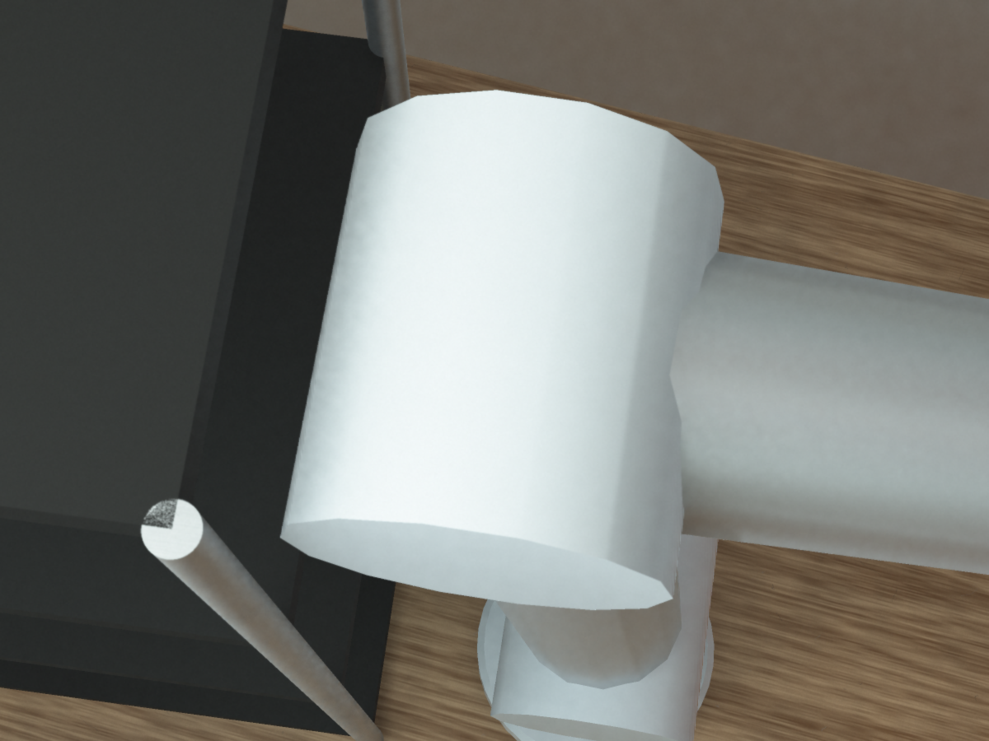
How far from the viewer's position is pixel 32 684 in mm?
974

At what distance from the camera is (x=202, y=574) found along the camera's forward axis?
39.6 cm

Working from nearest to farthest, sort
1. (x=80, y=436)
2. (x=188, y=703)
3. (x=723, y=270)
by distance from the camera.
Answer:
1. (x=80, y=436)
2. (x=723, y=270)
3. (x=188, y=703)

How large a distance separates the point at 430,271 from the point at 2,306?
0.328 feet

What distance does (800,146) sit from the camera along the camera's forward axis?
5.341 ft

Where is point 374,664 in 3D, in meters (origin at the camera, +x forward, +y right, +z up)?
(0.977, -0.069, -0.168)

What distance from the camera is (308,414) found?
0.43 metres

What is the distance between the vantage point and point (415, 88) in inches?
43.17

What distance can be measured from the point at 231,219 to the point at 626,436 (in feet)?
0.35

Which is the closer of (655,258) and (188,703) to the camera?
(655,258)

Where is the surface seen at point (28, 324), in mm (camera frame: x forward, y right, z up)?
(388, -106, 10)

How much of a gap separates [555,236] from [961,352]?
11.8cm

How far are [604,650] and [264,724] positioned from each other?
1.125 ft

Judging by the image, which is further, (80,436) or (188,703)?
(188,703)

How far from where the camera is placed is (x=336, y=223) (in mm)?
614

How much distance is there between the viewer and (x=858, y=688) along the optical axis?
99.0 cm

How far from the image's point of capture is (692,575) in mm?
846

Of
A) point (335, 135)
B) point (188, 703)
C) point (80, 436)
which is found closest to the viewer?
point (80, 436)

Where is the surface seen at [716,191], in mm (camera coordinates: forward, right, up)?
(453, 59, 47)

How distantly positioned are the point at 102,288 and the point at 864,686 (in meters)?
0.70

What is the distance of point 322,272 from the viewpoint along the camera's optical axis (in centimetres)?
60.9

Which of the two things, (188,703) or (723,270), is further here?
(188,703)

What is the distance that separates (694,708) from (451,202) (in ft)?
1.61
